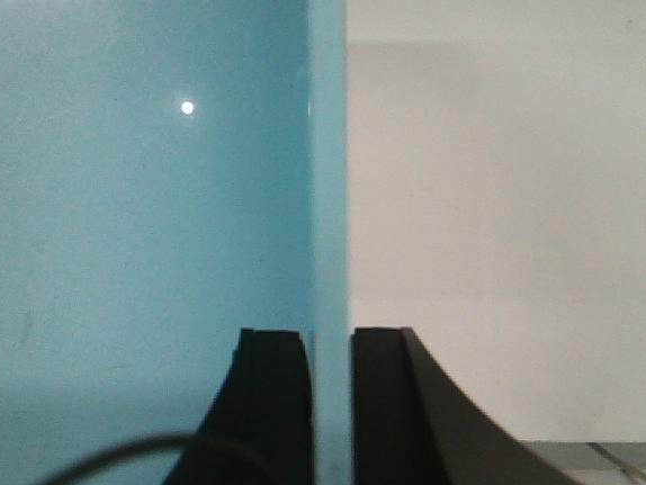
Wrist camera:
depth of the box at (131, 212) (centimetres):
20.3
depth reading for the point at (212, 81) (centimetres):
20.3
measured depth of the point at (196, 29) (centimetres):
19.8
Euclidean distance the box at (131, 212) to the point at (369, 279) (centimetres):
13.6
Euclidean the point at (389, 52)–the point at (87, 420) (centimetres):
22.0
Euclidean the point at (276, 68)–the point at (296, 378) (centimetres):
14.3
